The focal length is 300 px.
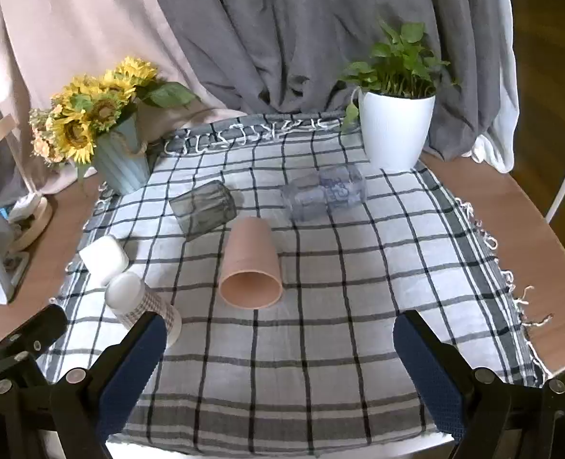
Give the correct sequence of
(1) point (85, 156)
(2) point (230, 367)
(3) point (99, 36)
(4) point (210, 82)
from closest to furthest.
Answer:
(2) point (230, 367) < (1) point (85, 156) < (3) point (99, 36) < (4) point (210, 82)

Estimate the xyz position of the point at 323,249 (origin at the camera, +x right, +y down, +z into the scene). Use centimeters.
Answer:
(6.0, 2.9, 42.4)

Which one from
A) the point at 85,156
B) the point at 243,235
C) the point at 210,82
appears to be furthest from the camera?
the point at 210,82

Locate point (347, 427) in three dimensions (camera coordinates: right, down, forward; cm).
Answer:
(6.8, 20.4, 25.2)

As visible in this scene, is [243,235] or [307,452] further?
[243,235]

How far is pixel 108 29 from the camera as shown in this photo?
44.7 cm

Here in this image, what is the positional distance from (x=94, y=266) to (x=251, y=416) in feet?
1.036

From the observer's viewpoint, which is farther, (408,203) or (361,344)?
(408,203)

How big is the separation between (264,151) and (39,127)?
478 mm

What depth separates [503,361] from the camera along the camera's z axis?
25.9 cm

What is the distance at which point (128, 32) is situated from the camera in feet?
1.496

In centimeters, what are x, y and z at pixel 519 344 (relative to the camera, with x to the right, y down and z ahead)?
(30.3, 14.7, 26.6)

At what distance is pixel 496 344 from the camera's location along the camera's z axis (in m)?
0.276

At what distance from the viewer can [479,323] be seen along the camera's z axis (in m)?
0.302

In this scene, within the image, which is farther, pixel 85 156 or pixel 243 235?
pixel 85 156

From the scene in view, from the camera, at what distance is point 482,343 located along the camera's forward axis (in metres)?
0.283

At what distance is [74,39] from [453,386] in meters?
0.778

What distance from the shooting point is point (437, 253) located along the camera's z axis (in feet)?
1.275

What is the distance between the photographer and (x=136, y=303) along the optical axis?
0.289 metres

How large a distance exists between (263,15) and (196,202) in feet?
1.297

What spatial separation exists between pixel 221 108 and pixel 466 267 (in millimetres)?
635

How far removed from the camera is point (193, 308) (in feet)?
1.241

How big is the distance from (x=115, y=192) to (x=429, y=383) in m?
0.691
